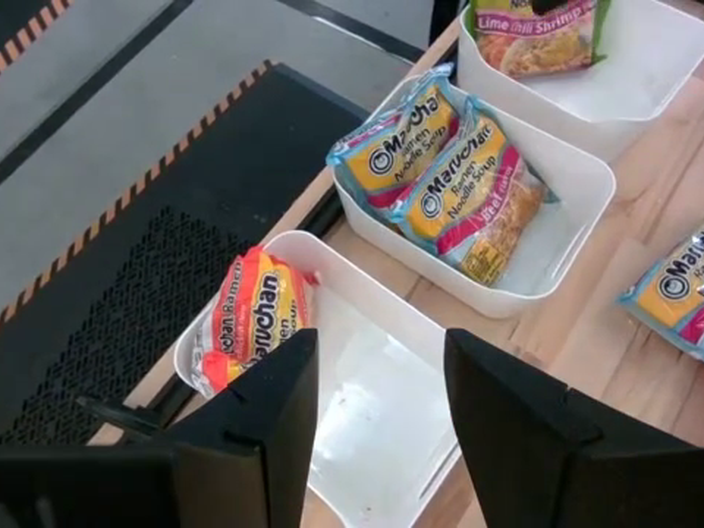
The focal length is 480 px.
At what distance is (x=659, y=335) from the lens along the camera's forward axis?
1.333 ft

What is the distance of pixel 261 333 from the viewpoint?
33.0cm

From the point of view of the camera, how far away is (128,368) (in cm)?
68.6

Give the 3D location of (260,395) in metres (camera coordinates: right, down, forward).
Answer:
(-0.014, 0.020, 0.072)

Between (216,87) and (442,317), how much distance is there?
1484 mm

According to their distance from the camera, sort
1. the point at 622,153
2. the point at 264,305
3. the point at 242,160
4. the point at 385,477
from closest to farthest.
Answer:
the point at 264,305, the point at 385,477, the point at 622,153, the point at 242,160

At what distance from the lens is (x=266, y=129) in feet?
4.984

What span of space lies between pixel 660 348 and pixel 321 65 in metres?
1.503

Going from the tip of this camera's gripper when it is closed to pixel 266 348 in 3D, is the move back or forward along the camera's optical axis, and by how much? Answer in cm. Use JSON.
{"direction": "forward", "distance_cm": 22.3}

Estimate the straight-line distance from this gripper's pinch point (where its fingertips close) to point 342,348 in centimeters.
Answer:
30.1

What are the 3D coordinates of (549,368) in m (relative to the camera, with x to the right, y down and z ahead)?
(0.163, 0.087, 0.398)

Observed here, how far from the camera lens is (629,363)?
1.306 ft

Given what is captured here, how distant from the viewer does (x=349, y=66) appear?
5.369ft

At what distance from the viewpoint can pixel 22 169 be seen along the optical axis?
1531 millimetres

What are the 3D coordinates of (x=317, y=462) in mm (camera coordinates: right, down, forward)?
(-27, 156, 369)

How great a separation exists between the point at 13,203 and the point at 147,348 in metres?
1.154

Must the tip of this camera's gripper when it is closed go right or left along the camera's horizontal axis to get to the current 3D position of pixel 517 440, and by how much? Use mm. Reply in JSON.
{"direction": "right", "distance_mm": 19}

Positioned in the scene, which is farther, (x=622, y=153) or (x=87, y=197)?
(x=87, y=197)

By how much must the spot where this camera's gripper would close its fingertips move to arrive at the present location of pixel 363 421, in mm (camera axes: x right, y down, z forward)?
(2, 107, 273)

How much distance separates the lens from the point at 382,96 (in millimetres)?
1576

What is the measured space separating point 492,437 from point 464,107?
1.231ft

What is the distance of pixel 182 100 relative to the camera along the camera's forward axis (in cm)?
161.6

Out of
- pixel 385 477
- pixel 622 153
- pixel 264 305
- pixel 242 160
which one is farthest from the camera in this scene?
pixel 242 160

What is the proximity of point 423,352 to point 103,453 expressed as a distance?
1.201ft

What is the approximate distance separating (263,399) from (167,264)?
0.736 meters

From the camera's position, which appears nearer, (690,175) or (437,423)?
(437,423)
